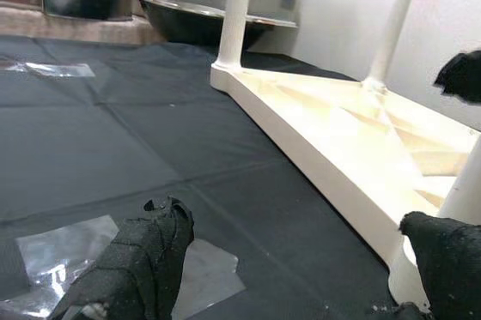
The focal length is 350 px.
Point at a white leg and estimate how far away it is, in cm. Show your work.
Pixel: (228, 61)
Edges: (222, 27), (244, 32)
Size in pixels = sqrt((244 - 222)^2 + (32 - 27)^2) = 23 px
Real size ≈ 2.9 cm
Distance from the camera = focal length * real size / size in pixels = 350 * 2.9 / 23 = 44.1 cm
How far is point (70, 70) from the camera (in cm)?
41.6
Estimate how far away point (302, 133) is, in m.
0.308
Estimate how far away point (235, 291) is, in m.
0.182
